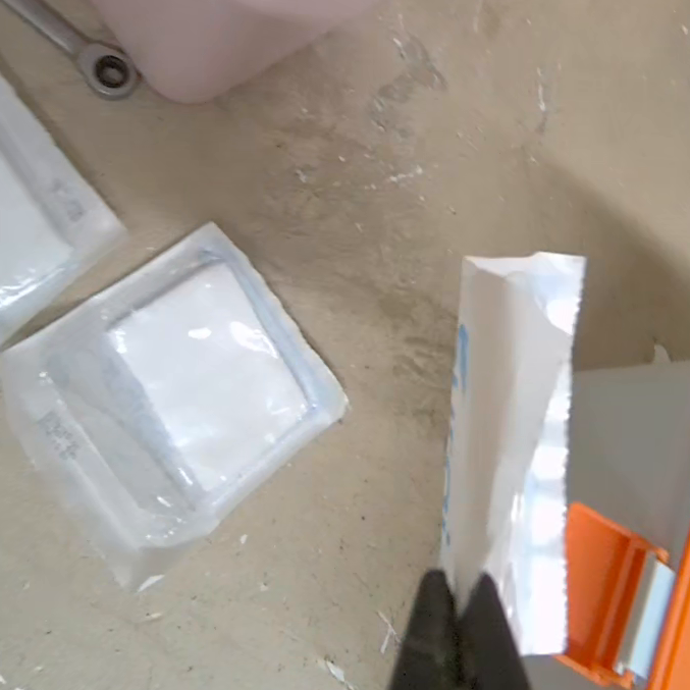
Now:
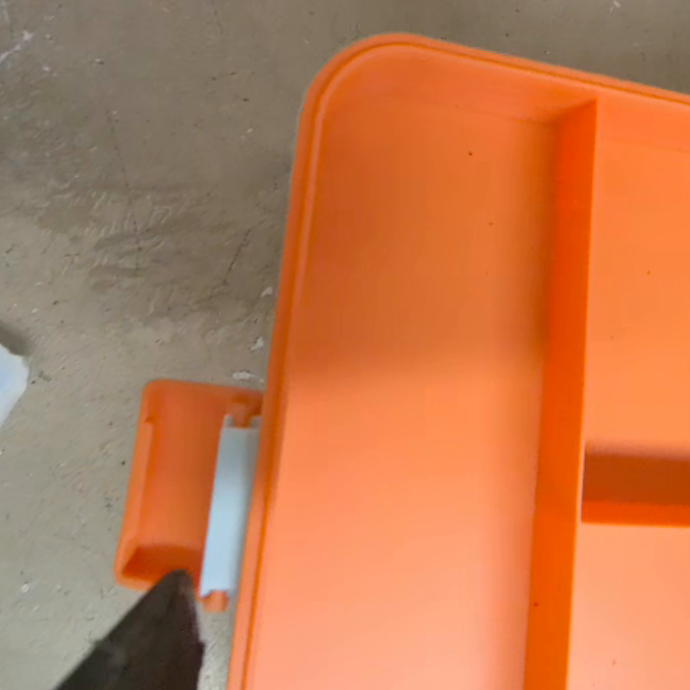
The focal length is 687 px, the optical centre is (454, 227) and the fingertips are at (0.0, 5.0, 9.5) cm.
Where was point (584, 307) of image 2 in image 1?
out of view
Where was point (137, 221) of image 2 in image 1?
[435, 335]
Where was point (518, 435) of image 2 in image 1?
out of view
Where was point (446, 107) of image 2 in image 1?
out of view
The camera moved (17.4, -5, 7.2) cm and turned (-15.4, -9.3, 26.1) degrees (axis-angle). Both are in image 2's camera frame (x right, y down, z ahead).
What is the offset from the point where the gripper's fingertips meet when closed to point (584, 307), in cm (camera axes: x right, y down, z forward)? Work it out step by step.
Match in image 1: out of view, so can't triangulate
Estimated depth ≈ 17.9 cm
Right of the camera = (x − centre x) × depth ÷ focal length = (584 − 454) × 17.9 ÷ 687 = 3.4 cm
Down from the camera = (y − centre y) × depth ÷ focal length = (307 − 227) × 17.9 ÷ 687 = 2.1 cm
From the fingertips = (right, down, depth) − fingertips = (3.4, 2.1, 17.9) − (0.0, 5.0, 9.5) = (3.4, -2.9, 8.4) cm
If I closed now, would that point be between the fingertips? no
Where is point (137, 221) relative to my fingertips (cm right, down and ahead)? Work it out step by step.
Match in image 1: (435, 335)
Lens distortion: small
With the camera's turn undone = (435, 335) rotated by (15.4, 9.3, -26.1) degrees = (552, 127)
Parallax in x = 552 − 137 = 415 px
Pixels from centre = 552 − 454 = 98 px
Depth = (focal length × move right − pixels from centre × move ahead) ÷ parallax = (687 × 17.4 − 98 × 7.2) ÷ 415 = (11953.8 − 705.6) ÷ 415 = 11248.2 ÷ 415 = 27.1 cm
Right of the camera = (x − centre x) × depth ÷ focal length = (137 − 454) × 27.1 ÷ 687 = -12.5 cm
Down from the camera = (y − centre y) × depth ÷ focal length = (221 − 227) × 27.1 ÷ 687 = -0.2 cm
From the fingertips = (right, down, depth) − fingertips = (-12.5, -0.2, 27.1) − (0.0, 5.0, 9.5) = (-12.5, -5.2, 17.6) cm
If I closed now, would that point be between the fingertips? no
